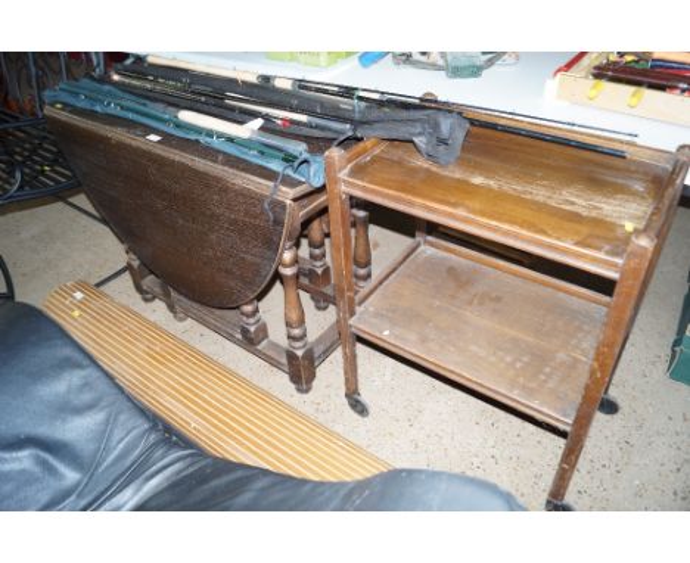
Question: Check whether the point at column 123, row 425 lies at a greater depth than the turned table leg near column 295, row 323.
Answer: No

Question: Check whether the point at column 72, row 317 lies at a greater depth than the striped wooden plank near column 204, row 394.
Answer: Yes

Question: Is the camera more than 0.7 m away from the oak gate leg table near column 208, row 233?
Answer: Yes

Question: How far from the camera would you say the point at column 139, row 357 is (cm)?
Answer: 181.1 cm

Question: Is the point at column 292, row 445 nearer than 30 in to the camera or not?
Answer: No

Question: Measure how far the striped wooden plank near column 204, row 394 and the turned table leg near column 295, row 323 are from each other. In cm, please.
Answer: 33.4 cm

